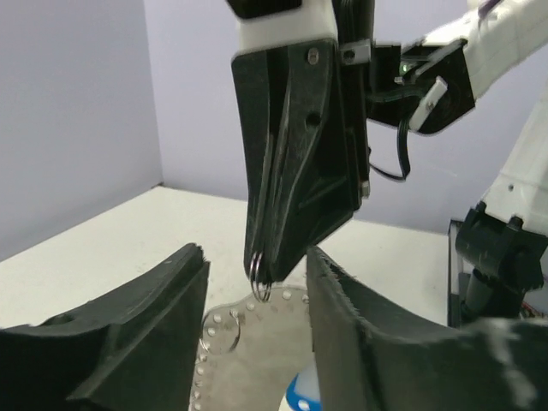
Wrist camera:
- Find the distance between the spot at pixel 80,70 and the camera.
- 29.6 inches.
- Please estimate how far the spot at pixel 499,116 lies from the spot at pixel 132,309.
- 29.7 inches.
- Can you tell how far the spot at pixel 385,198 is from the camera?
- 31.9 inches.
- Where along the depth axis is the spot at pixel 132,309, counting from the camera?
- 3.2 inches.
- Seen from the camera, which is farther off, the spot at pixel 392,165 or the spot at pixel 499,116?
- The spot at pixel 392,165.
